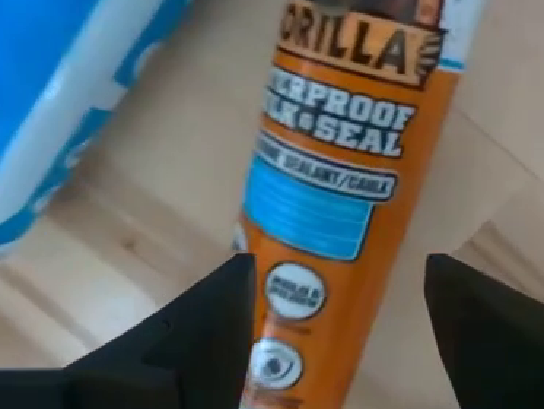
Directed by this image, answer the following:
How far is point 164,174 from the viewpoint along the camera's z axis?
179 millimetres

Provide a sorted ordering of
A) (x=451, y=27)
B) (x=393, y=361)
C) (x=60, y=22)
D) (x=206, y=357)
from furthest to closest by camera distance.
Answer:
(x=393, y=361) → (x=60, y=22) → (x=451, y=27) → (x=206, y=357)

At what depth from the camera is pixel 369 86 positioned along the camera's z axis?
0.342 feet

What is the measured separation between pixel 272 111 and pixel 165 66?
6.3cm

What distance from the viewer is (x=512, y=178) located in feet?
0.49

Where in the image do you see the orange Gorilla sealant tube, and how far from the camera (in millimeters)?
(330, 173), 114 millimeters

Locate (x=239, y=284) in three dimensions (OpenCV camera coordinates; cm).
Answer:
(-0.6, 1.5, 8.9)

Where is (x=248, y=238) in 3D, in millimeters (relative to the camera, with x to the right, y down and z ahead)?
(-6, 9, 132)

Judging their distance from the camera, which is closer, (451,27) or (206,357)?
(206,357)

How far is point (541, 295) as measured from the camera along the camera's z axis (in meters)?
0.16

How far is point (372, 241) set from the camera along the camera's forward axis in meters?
0.12

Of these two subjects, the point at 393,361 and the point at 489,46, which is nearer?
the point at 489,46

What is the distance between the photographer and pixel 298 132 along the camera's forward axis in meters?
0.11

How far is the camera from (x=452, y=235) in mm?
160

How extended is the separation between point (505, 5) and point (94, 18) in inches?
4.57

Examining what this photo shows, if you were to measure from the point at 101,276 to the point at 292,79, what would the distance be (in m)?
0.13

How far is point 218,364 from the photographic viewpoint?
7.5 centimetres

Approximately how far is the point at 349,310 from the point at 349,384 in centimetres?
3.4
